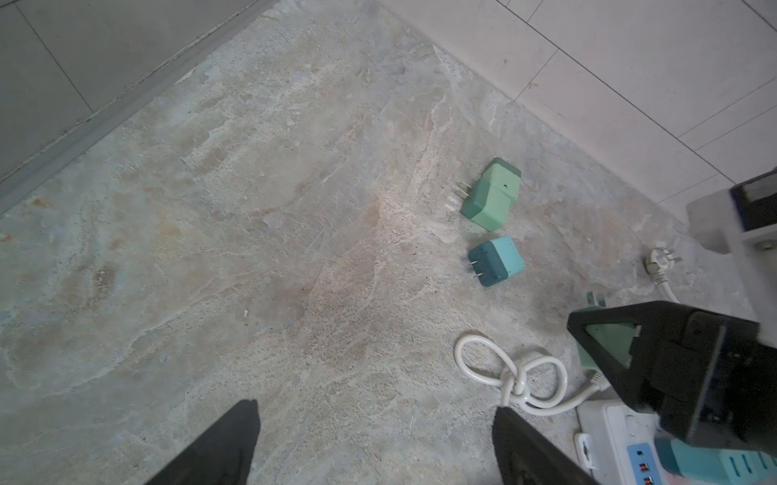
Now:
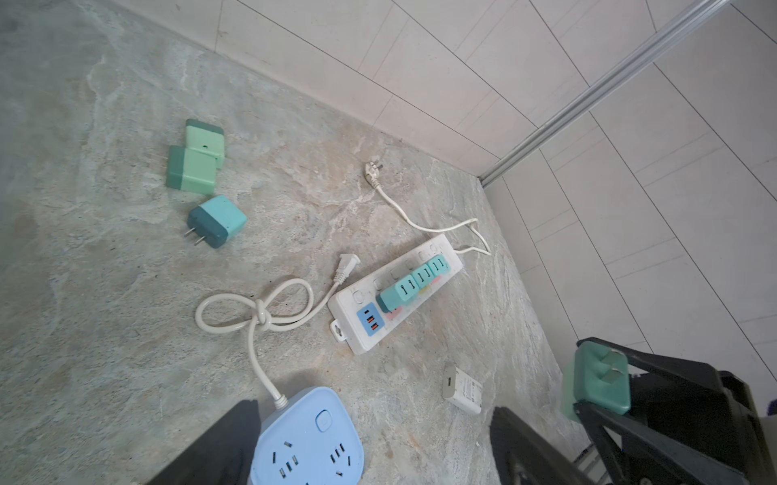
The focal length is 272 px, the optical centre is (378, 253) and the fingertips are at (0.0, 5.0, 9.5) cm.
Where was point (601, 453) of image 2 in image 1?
out of view
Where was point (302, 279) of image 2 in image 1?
[559, 361]
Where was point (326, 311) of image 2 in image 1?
[573, 414]
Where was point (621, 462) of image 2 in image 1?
out of view
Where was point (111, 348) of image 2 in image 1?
[393, 342]
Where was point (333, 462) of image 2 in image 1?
out of view
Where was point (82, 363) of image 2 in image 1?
[374, 344]
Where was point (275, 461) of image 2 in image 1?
out of view
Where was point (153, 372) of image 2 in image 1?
[414, 384]
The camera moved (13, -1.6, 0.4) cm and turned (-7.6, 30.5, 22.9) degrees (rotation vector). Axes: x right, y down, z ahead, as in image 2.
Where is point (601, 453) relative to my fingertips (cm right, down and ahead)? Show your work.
In image 1: out of view, so can't triangulate
Depth by eye ≈ 18.9 cm
Right of the camera ≈ 15.7 cm
Down from the camera ≈ 13.0 cm
Offset = (right, down, depth) - fingertips = (15.7, 13.0, 18.9) - (0.0, 5.0, 9.5) = (15.7, 8.0, 9.4) cm
If I closed now, would that point be between the fingertips? no
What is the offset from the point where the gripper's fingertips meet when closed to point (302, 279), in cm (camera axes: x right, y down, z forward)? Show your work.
In image 1: (559, 361)
Lens distortion: small
Corrected for the turn = (559, 361) rotated by (7.6, -30.5, -22.9) degrees = (408, 269)
Shift in x = 408 - 302 = 106 px
Pixels from centre = 408 - 378 = 30 px
Depth = (focal length × move right - pixels from centre × move ahead) / shift = (272 × 13 - 30 × 0.4) / 106 = (3536 - 12) / 106 = 3524 / 106 = 33.2 cm
Right of the camera ≈ -9.3 cm
Down from the camera ≈ 3.0 cm
Offset = (right, down, depth) - fingertips = (-9.3, 3.0, 33.2) - (0.0, 5.0, 9.5) = (-9.3, -2.0, 23.7) cm
If I closed now, would that point be between the fingertips? no
